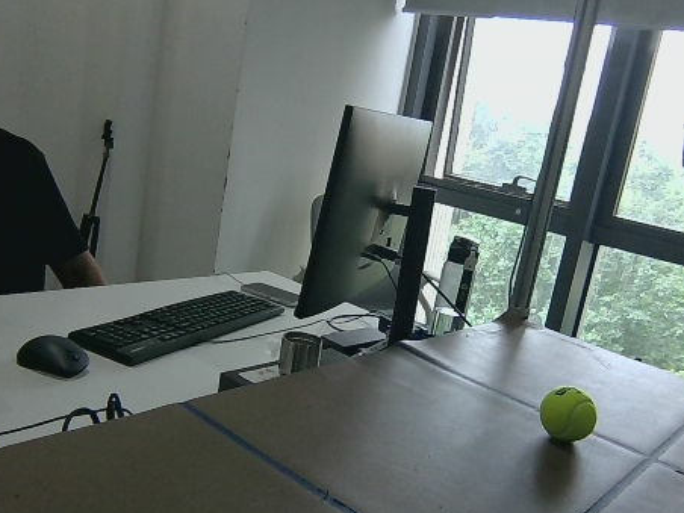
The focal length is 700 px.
> depth from camera for the spot at pixel <218, 435>
Options: 0.346 meters | 0.722 meters
0.722 meters
> depth from camera for the spot at pixel <400, 197>
Options: 0.162 meters | 0.656 meters | 1.318 meters | 0.326 meters
1.318 meters
> depth from camera for the spot at pixel <376, 445>
Options: 1.239 meters | 0.280 meters | 0.460 meters | 0.755 meters
0.755 meters
> depth from camera for the spot at pixel <74, 474>
Options: 0.318 meters | 0.611 meters
0.611 meters
> depth from camera for the spot at pixel <424, 501>
Options: 0.360 meters | 0.655 meters
0.655 meters
> depth from camera for the spot at pixel <256, 180>
Options: 3.985 meters | 2.548 meters | 1.629 meters
2.548 meters
